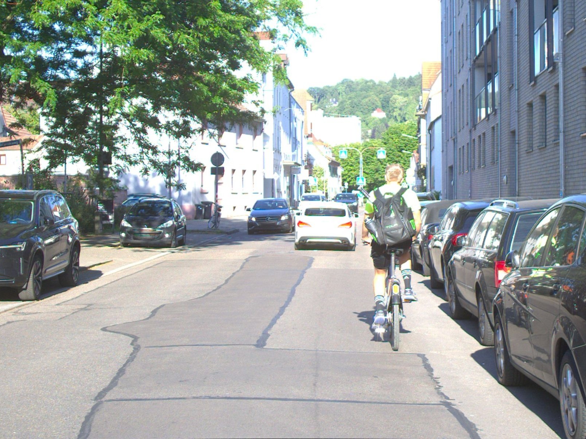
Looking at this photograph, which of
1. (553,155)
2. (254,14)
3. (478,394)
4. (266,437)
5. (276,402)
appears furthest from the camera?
(254,14)

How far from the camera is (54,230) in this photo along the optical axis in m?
21.0

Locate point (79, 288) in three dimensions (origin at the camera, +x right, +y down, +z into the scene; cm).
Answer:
(-388, 124, 2277)

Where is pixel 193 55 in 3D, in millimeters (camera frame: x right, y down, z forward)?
(-2668, -4363, 33590)

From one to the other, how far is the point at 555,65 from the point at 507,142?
11363 mm

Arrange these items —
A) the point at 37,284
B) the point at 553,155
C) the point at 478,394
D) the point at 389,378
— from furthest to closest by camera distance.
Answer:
1. the point at 553,155
2. the point at 37,284
3. the point at 389,378
4. the point at 478,394

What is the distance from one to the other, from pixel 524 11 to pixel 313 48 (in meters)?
7.58

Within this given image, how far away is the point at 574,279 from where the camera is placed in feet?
26.3

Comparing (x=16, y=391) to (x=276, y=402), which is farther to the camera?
(x=16, y=391)

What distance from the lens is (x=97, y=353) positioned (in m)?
12.5

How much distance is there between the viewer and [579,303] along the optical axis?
296 inches

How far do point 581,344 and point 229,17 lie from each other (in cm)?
2451

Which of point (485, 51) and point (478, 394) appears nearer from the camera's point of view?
point (478, 394)

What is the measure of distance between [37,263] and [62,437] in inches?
463

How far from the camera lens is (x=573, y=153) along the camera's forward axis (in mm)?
25926

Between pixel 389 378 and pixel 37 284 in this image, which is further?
pixel 37 284

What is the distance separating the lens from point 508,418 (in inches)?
353

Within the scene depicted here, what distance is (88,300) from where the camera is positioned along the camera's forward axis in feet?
64.4

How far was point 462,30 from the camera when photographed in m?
70.7

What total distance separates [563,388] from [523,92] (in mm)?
30133

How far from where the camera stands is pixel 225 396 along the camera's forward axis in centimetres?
946

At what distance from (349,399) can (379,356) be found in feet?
8.48

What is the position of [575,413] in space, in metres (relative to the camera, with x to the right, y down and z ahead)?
(1.77, 1.21, 7.88)
